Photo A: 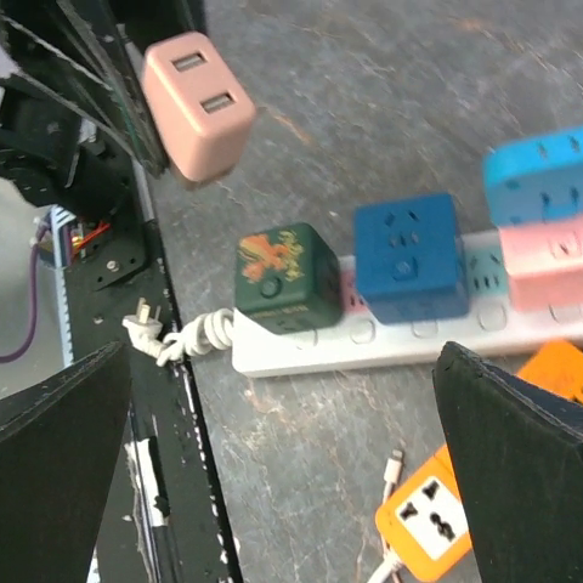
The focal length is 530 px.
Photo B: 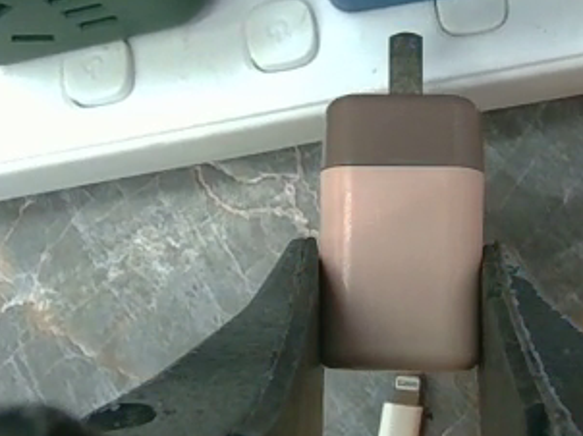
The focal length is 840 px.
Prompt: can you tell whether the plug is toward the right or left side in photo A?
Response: left

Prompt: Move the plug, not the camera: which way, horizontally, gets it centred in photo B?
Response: left

